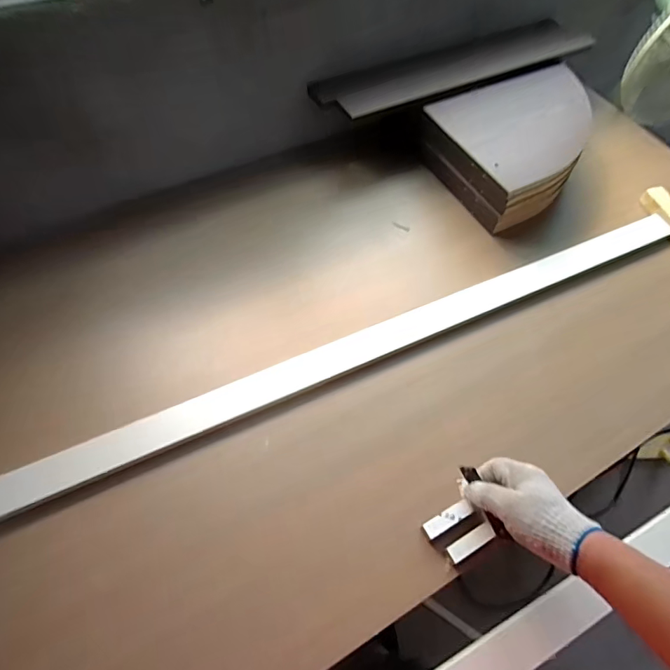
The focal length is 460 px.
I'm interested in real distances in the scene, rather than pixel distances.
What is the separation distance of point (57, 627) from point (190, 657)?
6.40 inches

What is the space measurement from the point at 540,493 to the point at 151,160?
0.737 metres

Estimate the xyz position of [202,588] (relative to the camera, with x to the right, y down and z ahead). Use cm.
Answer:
(-18.1, 34.8, 62.8)

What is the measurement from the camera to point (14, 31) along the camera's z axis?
1.943ft

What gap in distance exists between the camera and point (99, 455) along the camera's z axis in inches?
24.56

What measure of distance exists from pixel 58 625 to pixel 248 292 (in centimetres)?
51.7

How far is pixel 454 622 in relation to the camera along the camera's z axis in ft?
3.921

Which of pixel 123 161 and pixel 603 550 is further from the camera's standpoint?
pixel 123 161

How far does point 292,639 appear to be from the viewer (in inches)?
24.49

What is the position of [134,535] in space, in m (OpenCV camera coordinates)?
(-0.274, 0.273, 0.625)

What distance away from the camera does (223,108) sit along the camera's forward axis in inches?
29.59

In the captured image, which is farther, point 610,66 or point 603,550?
point 610,66

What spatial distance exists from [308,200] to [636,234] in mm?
630

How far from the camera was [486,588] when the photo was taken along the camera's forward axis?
1.239m

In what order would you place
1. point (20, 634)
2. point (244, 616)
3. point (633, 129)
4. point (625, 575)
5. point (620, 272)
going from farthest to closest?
point (633, 129), point (620, 272), point (244, 616), point (20, 634), point (625, 575)

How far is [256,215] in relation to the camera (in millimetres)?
804

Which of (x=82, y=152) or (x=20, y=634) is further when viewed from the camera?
(x=82, y=152)

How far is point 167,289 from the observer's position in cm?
76.2

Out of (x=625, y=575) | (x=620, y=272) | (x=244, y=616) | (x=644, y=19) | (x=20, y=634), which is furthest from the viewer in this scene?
(x=644, y=19)

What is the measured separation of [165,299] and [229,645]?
512mm

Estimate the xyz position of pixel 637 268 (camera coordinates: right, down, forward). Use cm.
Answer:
(57.5, -12.6, 87.1)

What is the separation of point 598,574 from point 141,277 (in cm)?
72.8

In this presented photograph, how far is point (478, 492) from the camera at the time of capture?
1.755 ft
